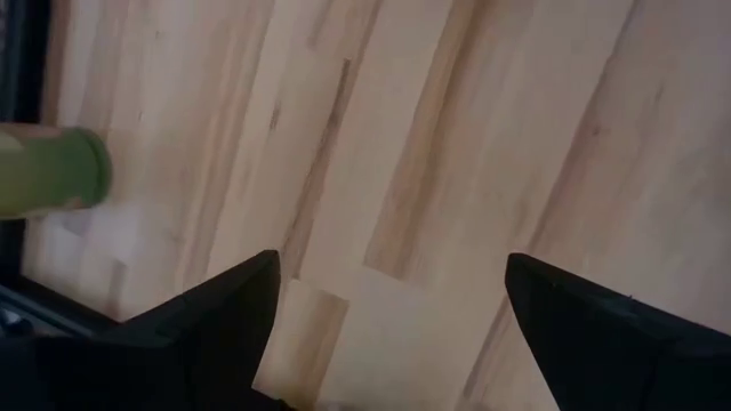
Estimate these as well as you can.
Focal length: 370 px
**The green can is on the left or the right of the end effector? Answer in a sentence.**
I'd say left.

**How much does the wrist need to advance for the fingertips to be even with the green can (cm)? Tell me briefly.**
15.0 cm along the approach axis.

